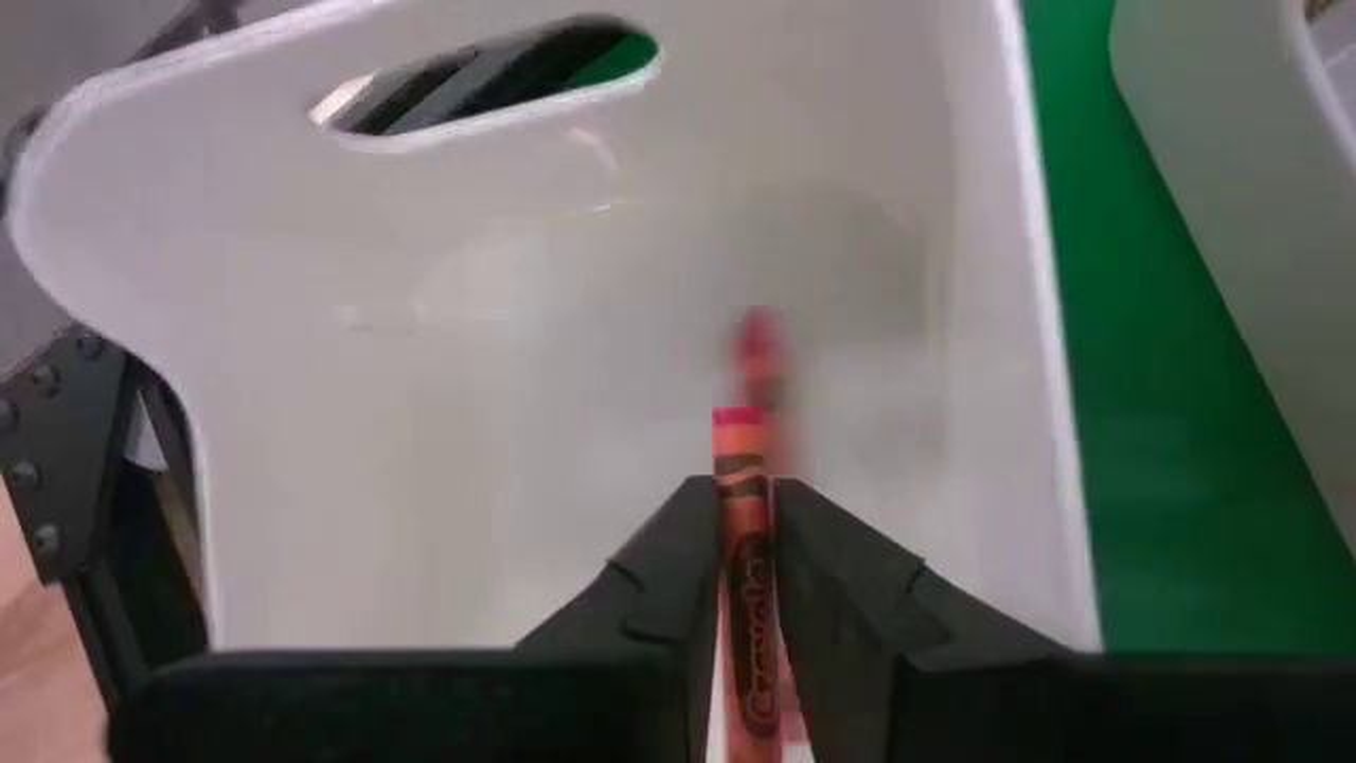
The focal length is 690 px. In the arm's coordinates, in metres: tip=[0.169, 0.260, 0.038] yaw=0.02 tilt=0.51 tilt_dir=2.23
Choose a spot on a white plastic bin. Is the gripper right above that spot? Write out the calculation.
White plastic bin: pixel (450, 458)
Where the gripper would land: (788, 487)
Gap right in the picture ≈ -0.076 m
Gap up in the picture ≈ 0.006 m
Picture right, in the arm's axes = (cos(yaw), sin(yaw)) = (cos(0.02), sin(0.02)) = (1.000, 0.020)
Picture up, in the arm's axes = (-sin(yaw), cos(yaw)) = (-0.020, 1.000)
Move = gap right × picture right + gap up × picture up = -0.076 × (1.000, 0.020) + 0.006 × (-0.020, 1.000) = (-0.076, 0.004) m
Target = tip + move = (0.169, 0.260) + (-0.076, 0.004) = (0.093, 0.264) m
Distance to move = √((-0.076)² + 0.004²) = 0.076 m
Lined up (within 0.02 m)? 0.076 ≥ 0.02, so no
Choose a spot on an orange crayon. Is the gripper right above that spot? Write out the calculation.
Orange crayon: pixel (736, 433)
Where the gripper would land: (788, 487)
Gap right in the picture ≈ 0.001 m
Gap up in the picture ≈ 0.012 m
Picture right, in the arm's axes = (cos(yaw), sin(yaw)) = (cos(0.02), sin(0.02)) = (1.000, 0.020)
Picture up, in the arm's axes = (-sin(yaw), cos(yaw)) = (-0.020, 1.000)
Move = gap right × picture right + gap up × picture up = 0.001 × (1.000, 0.020) + 0.012 × (-0.020, 1.000) = (0.001, 0.012) m
Target = tip + move = (0.169, 0.260) + (0.001, 0.012) = (0.170, 0.272) m
Distance to move = √(0.001² + 0.012²) = 0.012 m
Lined up (within 0.02 m)? 0.012 < 0.02, so yes
